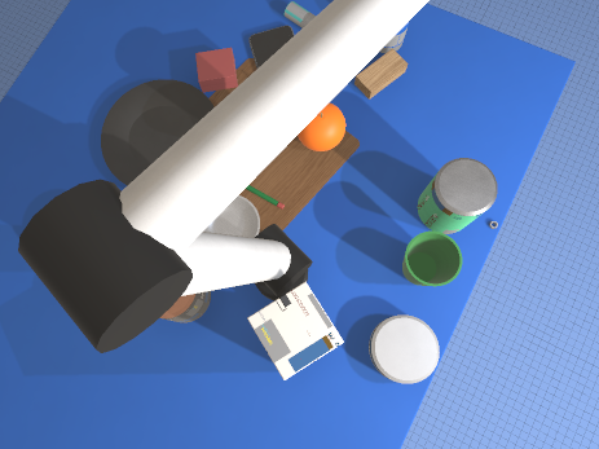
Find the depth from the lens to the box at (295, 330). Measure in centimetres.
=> 51.2 centimetres
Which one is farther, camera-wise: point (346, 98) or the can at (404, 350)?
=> point (346, 98)
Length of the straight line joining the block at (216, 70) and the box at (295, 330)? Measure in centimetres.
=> 43.8 centimetres
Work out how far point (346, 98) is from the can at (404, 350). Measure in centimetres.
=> 37.3 centimetres
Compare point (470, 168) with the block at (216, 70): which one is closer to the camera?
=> point (470, 168)
